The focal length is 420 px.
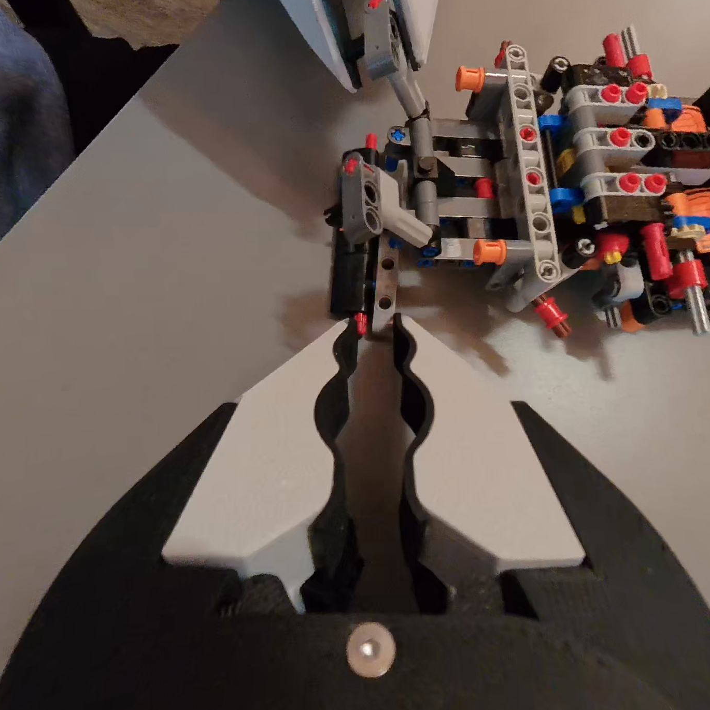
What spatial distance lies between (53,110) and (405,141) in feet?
0.656

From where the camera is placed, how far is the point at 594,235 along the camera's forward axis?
131 mm

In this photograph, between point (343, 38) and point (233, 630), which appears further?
point (343, 38)

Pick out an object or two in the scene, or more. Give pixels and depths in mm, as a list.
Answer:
- grey beam (386, 278): 156 mm

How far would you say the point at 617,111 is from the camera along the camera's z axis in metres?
0.131

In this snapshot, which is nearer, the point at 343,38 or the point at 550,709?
the point at 550,709

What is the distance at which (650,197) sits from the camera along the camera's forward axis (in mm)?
122

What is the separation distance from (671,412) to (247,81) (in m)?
0.228

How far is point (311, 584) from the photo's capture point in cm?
13.6

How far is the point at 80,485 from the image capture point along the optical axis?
0.149 metres

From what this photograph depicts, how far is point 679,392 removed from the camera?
14.8 cm

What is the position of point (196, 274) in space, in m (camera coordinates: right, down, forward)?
(-0.063, -0.032, 0.171)

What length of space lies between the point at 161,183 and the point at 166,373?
8.5 centimetres

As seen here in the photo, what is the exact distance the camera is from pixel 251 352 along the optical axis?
16.1 centimetres

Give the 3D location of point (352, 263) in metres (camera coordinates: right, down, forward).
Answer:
(-0.001, -0.035, 0.158)

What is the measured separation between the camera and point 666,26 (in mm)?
198

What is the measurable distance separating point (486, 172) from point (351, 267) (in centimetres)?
5.9
